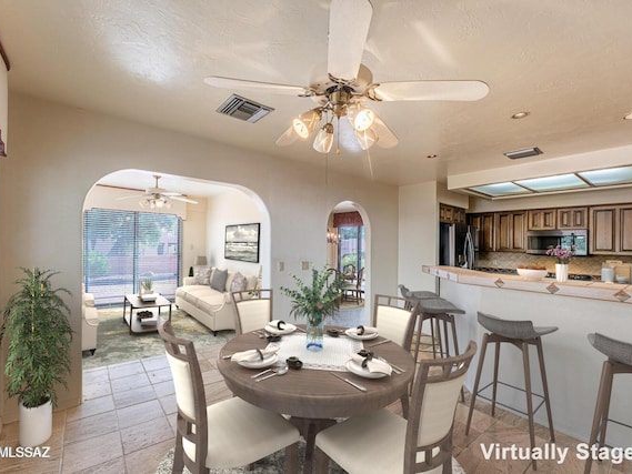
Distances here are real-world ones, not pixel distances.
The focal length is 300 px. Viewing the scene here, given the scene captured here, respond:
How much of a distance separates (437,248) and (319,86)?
13.8ft

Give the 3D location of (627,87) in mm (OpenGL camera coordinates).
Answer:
(2094, 1012, -2090)

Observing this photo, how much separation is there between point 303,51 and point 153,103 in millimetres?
1450

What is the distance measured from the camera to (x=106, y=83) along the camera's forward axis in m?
2.14

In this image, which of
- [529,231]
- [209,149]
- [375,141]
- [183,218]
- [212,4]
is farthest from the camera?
[183,218]

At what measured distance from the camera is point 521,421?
256 cm

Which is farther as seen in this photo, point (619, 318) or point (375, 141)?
point (619, 318)

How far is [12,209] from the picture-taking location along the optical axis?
2.26 metres

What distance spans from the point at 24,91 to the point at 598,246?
7159 mm

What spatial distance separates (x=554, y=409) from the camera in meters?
2.50

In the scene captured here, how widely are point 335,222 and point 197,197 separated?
3.95m

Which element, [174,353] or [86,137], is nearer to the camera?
[174,353]

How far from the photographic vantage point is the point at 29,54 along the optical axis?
183 cm

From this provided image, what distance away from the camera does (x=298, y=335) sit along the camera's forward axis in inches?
87.5

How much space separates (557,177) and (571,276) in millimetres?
2123

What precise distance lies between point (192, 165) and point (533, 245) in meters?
5.67

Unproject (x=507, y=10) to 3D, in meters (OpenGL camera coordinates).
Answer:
(0.89, 1.06, -1.44)

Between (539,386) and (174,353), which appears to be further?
(539,386)

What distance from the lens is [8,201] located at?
2239 mm

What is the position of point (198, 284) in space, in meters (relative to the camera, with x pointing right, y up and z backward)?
(-2.58, -1.04, -6.47)

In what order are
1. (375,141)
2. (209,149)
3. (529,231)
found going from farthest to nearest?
(529,231) > (209,149) > (375,141)

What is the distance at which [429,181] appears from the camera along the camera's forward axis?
5172 mm

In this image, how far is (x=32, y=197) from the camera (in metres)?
2.34
